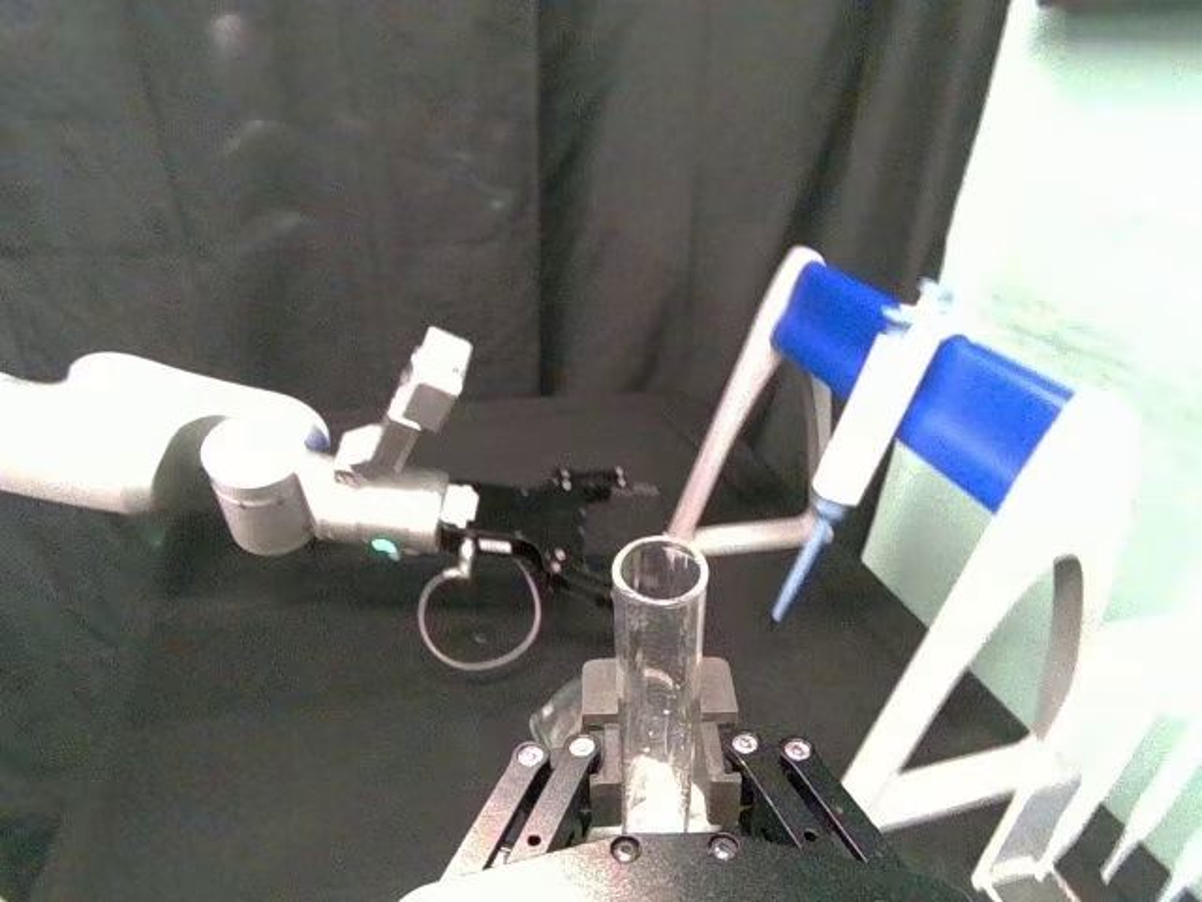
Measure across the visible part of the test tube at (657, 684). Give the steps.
True span ≈ 1.5 cm
Edge pixels: (618, 684), (699, 684)
Span in pixels = 699 - 618 = 81 px
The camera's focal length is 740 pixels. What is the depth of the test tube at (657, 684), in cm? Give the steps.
Distance = focal length × true span / span in pixels = 740 × 1.5 / 81 = 13.7 cm
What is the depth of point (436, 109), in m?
0.76
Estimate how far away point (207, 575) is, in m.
0.60
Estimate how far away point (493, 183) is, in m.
0.80
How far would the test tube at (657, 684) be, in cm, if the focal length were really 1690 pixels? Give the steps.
Distance = focal length × true span / span in pixels = 1690 × 1.5 / 81 = 31.3 cm
